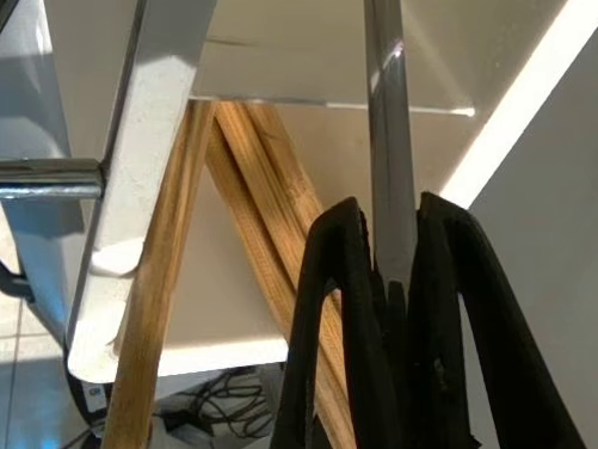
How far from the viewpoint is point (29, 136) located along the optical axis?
56.2 cm

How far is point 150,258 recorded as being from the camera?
0.153 m

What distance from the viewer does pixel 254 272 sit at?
196 mm

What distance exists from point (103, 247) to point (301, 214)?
0.063m

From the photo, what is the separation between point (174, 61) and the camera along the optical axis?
0.117m

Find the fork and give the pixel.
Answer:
(383,6)

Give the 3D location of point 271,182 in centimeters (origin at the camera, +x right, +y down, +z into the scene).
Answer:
(-0.7, -1.0, 19.6)

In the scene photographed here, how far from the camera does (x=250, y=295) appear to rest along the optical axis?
19.4cm

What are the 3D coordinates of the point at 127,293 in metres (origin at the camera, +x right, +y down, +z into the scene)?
(-0.034, 0.014, 0.153)

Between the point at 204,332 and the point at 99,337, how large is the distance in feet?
0.099

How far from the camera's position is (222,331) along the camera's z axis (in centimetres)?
18.5

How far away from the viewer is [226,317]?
188 millimetres

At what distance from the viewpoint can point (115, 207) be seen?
0.137 meters
